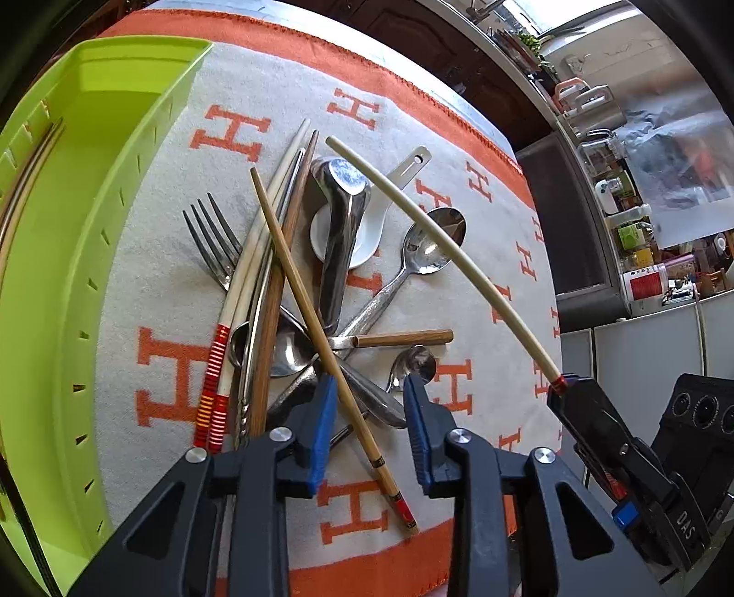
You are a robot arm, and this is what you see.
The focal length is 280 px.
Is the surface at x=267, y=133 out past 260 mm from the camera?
nope
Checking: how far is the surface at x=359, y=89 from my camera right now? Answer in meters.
0.212 m
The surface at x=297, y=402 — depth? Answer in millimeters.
129 mm
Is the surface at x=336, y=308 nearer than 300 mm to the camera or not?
yep
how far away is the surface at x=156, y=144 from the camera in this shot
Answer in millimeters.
101 mm
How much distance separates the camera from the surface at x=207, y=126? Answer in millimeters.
127 mm
